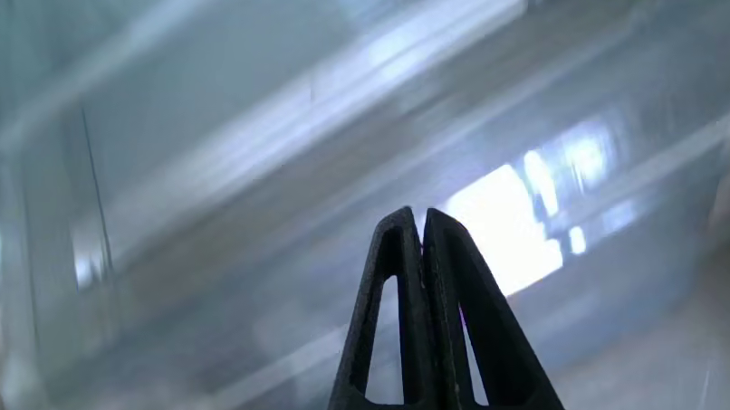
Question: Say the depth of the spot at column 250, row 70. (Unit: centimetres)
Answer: 45.3

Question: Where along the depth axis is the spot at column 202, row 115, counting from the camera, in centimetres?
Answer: 45.6

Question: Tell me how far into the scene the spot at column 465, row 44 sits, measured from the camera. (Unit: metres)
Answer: 0.445

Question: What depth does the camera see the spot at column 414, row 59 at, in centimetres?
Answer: 43.3

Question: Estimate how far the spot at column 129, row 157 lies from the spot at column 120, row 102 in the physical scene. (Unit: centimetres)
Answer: 4.2

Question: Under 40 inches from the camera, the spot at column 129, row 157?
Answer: yes

